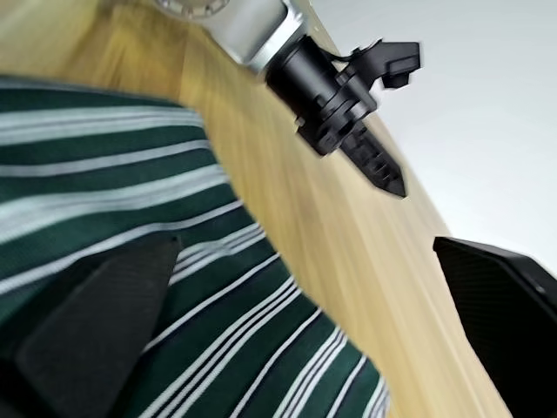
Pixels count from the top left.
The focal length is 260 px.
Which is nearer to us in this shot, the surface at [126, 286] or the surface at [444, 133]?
The surface at [126, 286] is in front.
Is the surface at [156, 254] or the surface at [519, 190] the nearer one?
The surface at [156, 254] is closest.
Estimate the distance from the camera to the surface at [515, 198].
59 cm, roughly.
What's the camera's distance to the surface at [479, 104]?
About 63 cm from the camera.
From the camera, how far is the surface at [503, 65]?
I'd estimate 60 cm.
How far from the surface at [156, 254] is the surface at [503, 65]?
I get 85 cm.
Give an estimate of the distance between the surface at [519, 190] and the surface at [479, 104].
Approximately 22 cm.
